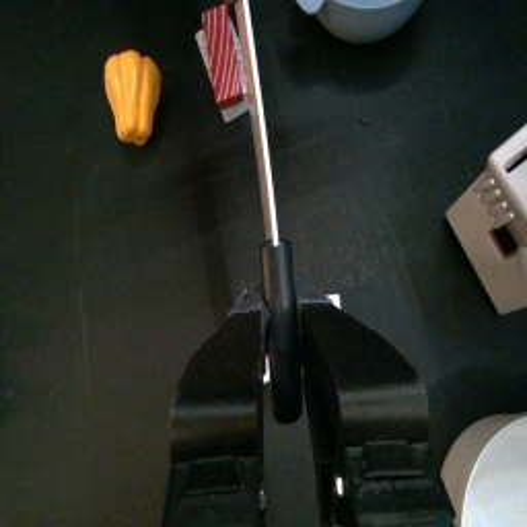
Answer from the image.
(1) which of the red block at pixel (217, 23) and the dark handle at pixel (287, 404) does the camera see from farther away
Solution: The red block.
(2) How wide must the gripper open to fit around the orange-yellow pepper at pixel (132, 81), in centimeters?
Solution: 4.9 centimeters.
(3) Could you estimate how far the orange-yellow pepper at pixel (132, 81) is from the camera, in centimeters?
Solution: 31.0 centimeters.
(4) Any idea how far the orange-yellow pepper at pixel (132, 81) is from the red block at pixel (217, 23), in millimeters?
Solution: 92 millimeters.
